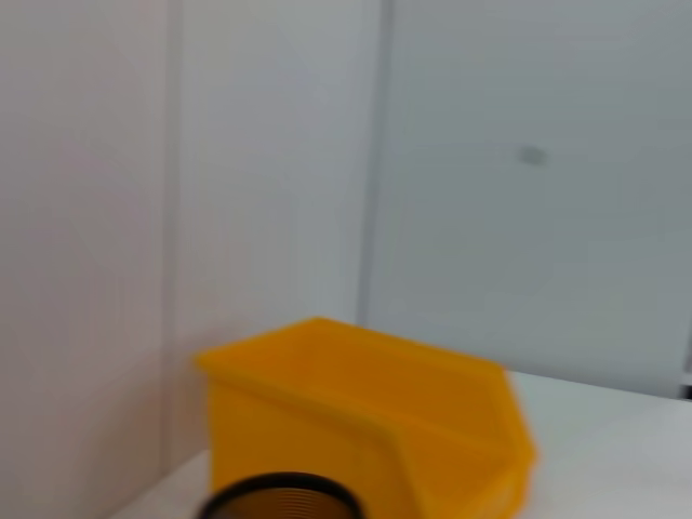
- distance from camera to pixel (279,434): 43.5 centimeters
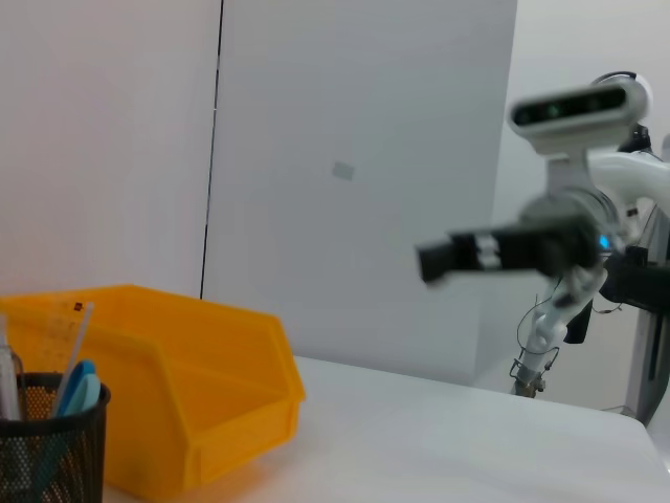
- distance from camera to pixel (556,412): 74.2 centimeters
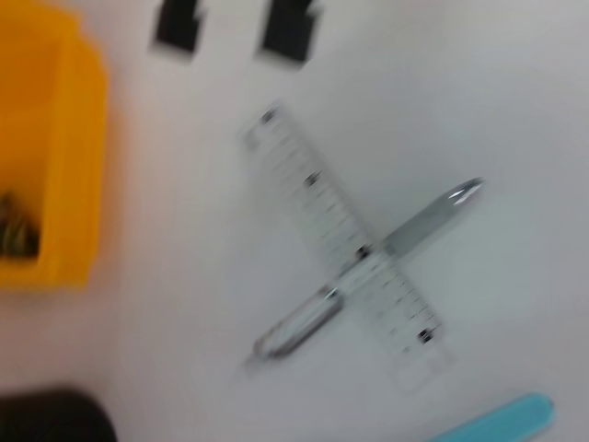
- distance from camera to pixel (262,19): 33.3 centimeters
